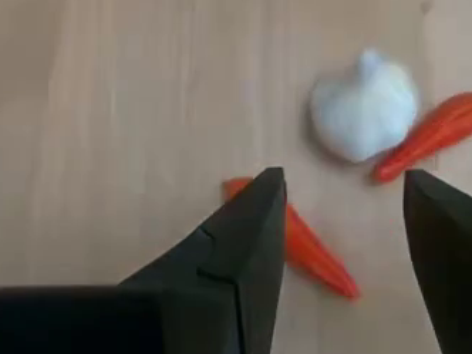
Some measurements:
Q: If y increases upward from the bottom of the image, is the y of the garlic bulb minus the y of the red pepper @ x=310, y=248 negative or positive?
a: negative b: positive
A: b
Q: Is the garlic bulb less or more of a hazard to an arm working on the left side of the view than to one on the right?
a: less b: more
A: a
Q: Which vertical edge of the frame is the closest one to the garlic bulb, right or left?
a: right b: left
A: a
